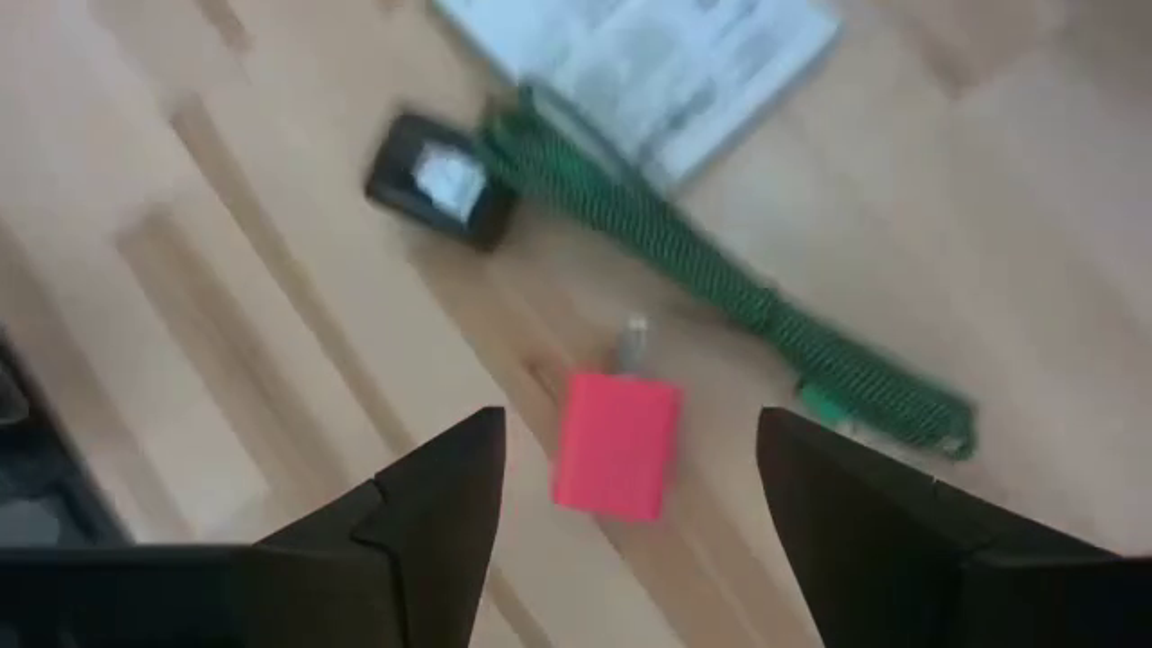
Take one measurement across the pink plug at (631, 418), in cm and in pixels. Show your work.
Actual size ≈ 3.1 cm
Edge pixels: (565, 407), (675, 426)
Size in pixels = sqrt((675 - 565)^2 + (426 - 407)^2) = 112 px
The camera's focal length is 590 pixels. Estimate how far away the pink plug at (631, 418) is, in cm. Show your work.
Distance from the camera = focal length * actual size / size in pixels = 590 * 3.1 / 112 = 16.3 cm
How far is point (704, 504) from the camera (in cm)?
19.3
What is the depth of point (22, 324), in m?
0.220
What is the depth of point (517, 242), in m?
0.202
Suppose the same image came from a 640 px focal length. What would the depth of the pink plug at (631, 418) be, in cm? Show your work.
Distance from the camera = focal length * actual size / size in pixels = 640 * 3.1 / 112 = 17.7 cm
